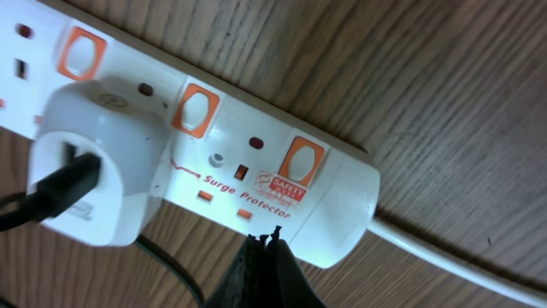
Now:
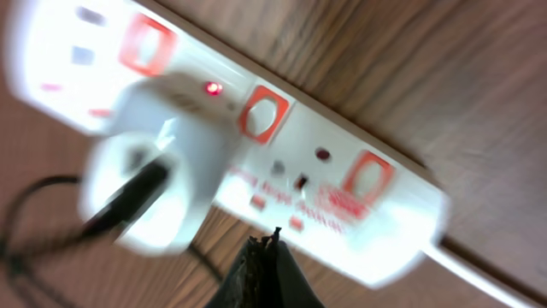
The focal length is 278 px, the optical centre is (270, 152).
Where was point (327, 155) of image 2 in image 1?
[261, 144]
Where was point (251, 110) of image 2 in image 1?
[185, 107]
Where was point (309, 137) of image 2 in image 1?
[242, 128]
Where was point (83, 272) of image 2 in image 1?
[56, 289]
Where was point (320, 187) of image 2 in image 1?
[260, 176]
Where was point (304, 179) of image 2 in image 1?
[245, 170]
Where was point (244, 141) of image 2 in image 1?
[180, 136]
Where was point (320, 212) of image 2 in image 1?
[264, 201]
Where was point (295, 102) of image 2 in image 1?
[225, 96]
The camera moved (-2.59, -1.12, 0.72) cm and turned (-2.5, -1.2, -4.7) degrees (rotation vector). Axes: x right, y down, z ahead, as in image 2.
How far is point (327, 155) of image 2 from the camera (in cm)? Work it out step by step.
In image 1: (261, 144)
Lens distortion: small
With the camera's turn undone = (261, 144) rotated by (2.5, 1.2, 4.7) degrees = (268, 131)
Shift in x = 268 - 327 = -59 px
Pixels from centre = 268 - 270 = -2 px
Depth = (focal length * move right - pixels from centre * move ahead) / shift = (278 * (-2.59) - (-2) * 0.72) / (-59) = (-720.02 - (-1.44)) / (-59) = -718.58 / (-59) = 12.2 cm
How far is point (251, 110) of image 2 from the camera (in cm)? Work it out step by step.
In image 1: (185, 107)
Lens distortion: small
With the camera's turn undone = (185, 107) rotated by (2.5, 1.2, 4.7) degrees = (195, 88)
Shift in x = 195 - 251 = -56 px
Pixels from centre = 195 - 270 = -75 px
Depth = (focal length * move right - pixels from centre * move ahead) / shift = (278 * (-2.59) - (-75) * 0.72) / (-56) = (-720.02 - (-54)) / (-56) = -666.02 / (-56) = 11.9 cm
